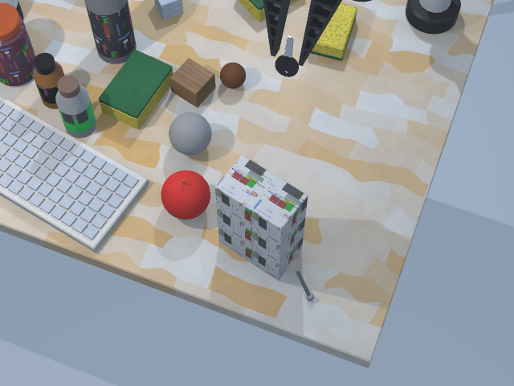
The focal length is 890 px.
**Please verify whether the lens is less than 2ft from the block at pixel (193, 82). Reply YES or NO.**
NO

**What's the as-the-crow-flies distance from the ball at pixel (189, 133) to the bottle at pixel (47, 78)? In feet, please. Tell me briefly.**
Approximately 0.7ft.

**is the ball at pixel (189, 133) further away than 3ft from cam
Reply YES or NO.**
YES

